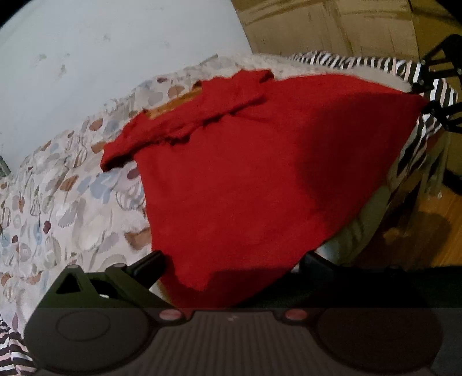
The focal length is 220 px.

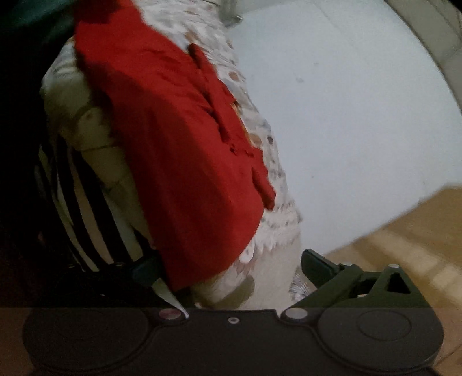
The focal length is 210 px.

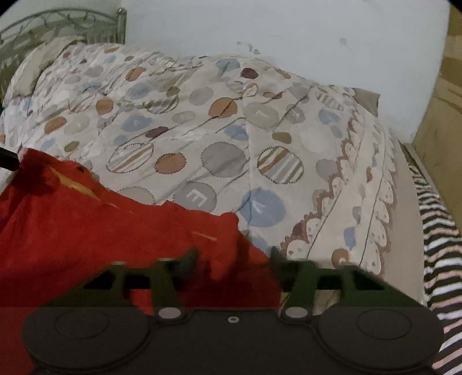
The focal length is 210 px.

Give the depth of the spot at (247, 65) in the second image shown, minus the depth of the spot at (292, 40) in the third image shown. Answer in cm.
70.1
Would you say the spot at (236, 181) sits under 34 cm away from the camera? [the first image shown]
yes
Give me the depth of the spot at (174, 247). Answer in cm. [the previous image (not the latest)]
13.7
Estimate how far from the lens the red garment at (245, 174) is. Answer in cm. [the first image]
20.2
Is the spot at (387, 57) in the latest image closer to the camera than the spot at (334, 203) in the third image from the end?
no
